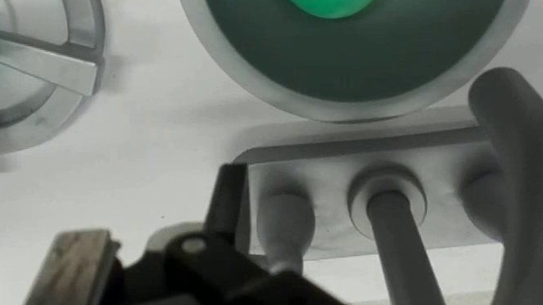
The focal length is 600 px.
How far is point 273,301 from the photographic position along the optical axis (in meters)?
0.092

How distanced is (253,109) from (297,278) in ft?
0.723

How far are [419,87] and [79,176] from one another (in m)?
0.187

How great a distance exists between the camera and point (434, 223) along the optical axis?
31.6 cm

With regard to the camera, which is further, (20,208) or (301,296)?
(20,208)

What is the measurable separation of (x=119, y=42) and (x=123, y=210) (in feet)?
0.313

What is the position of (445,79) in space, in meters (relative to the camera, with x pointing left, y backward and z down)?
(-0.084, -0.283, -0.035)

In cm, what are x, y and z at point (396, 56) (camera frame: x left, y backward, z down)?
(-6.2, -29.1, -4.8)

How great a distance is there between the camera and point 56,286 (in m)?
0.105

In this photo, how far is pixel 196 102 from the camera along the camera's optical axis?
12.36 inches

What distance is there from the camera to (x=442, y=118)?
31.1 cm

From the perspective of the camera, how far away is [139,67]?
0.308 metres

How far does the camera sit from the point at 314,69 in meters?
0.291

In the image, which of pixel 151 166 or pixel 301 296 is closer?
pixel 301 296

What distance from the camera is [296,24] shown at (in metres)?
0.297

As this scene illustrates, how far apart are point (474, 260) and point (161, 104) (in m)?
0.201

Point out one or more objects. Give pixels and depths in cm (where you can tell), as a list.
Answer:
- tap handle (284, 223): 29.6 cm
- silver-grey faucet (540, 195)
